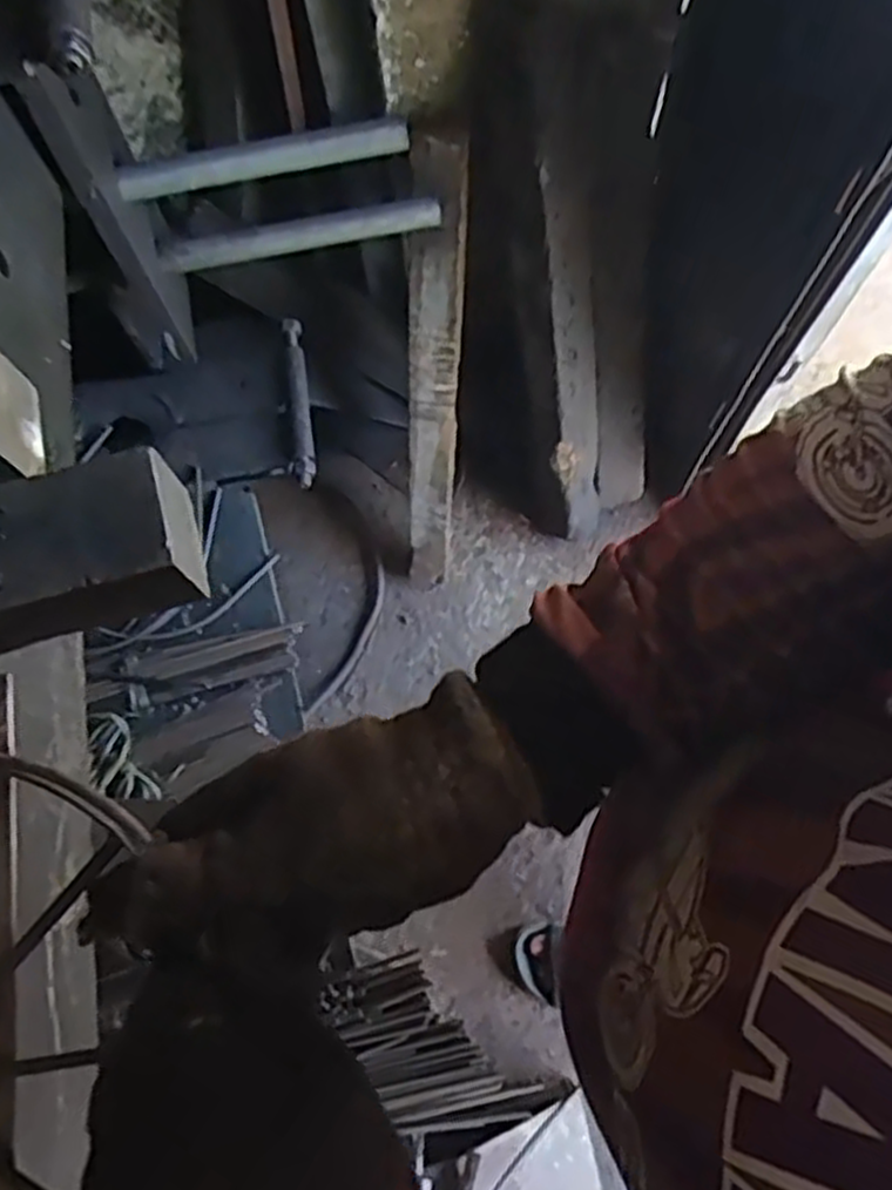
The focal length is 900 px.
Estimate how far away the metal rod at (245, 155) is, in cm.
71.4
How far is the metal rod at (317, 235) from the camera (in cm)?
80.8
